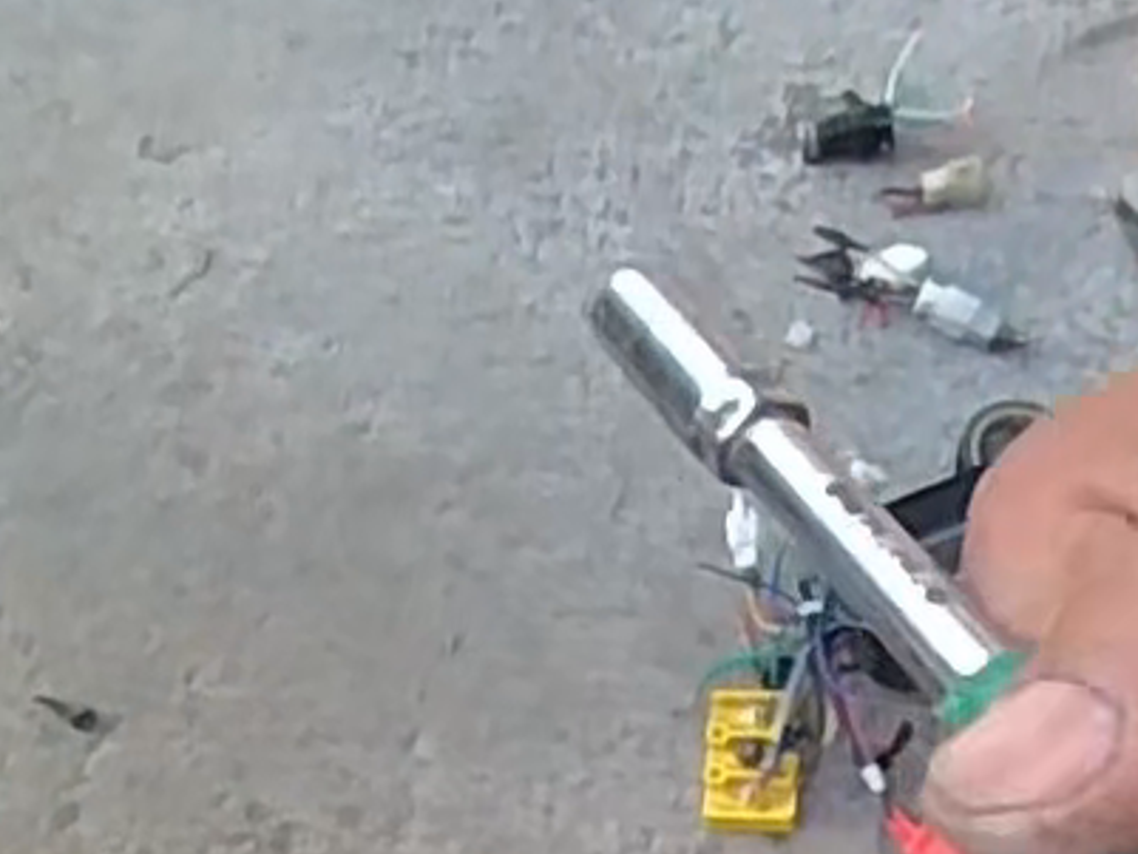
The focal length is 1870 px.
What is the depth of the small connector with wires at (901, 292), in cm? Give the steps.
Edge pixels: (802, 256), (1023, 341)
Physical size ≈ 10.9 cm
Apparent size = √((1023 - 802)² + (341 - 256)²) = 237 px
Depth = focal length · physical size / apparent size = 1870 · 10.9 / 237 = 86.0 cm
